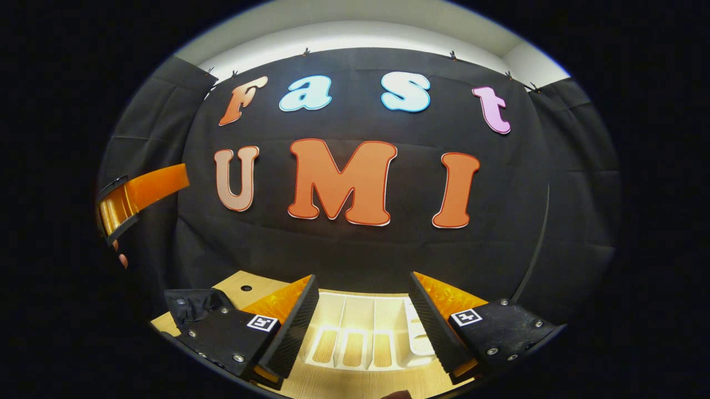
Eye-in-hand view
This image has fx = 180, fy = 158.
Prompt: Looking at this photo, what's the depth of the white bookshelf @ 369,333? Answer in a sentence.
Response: It's 41.6 centimeters away.

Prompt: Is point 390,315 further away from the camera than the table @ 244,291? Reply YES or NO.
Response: NO

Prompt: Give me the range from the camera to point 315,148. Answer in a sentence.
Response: Point 315,148 sits about 56.6 centimeters away.

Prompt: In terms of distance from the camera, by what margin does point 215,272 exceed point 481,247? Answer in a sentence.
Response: I'd say 19.8 centimeters.

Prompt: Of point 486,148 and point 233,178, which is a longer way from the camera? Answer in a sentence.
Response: I'd go with point 233,178.

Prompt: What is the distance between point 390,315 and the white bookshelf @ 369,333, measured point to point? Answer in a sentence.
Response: The distance is about 10.1 centimeters.

